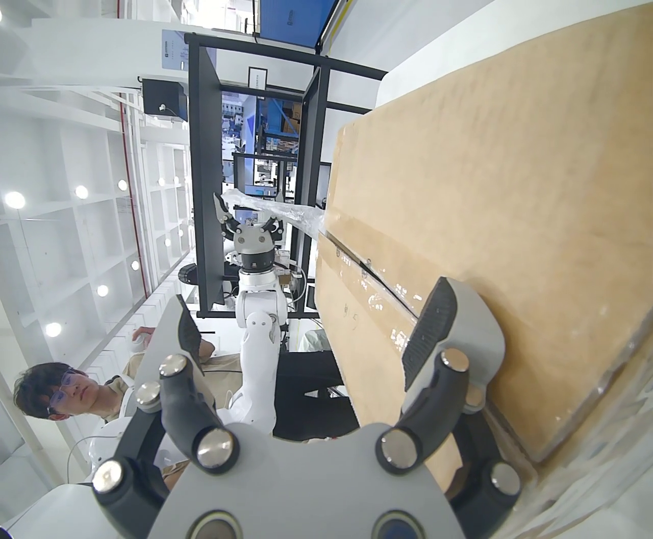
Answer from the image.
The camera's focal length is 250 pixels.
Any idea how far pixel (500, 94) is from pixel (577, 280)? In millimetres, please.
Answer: 74
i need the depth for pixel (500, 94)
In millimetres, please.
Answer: 88
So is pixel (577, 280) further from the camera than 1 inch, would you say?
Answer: yep
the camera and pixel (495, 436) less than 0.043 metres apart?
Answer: nope
